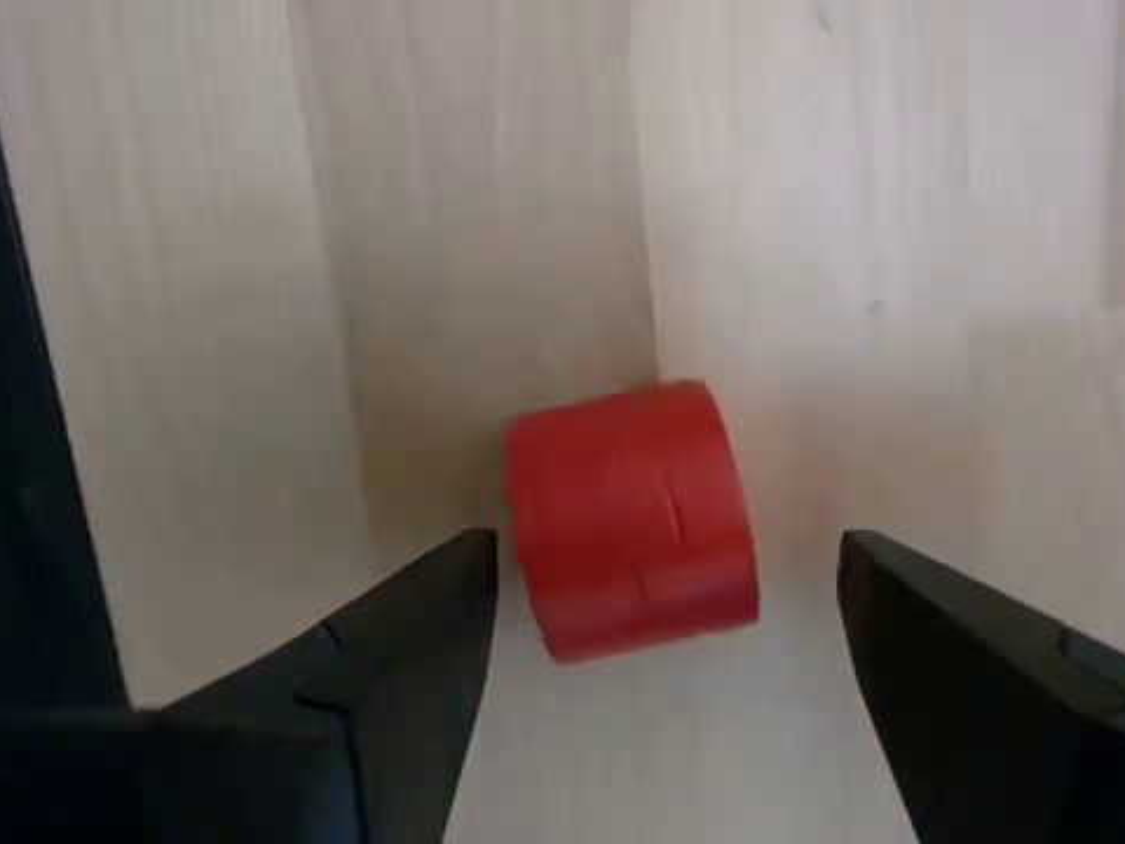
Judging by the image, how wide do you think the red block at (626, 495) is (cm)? 2.8
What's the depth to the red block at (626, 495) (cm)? 9.5
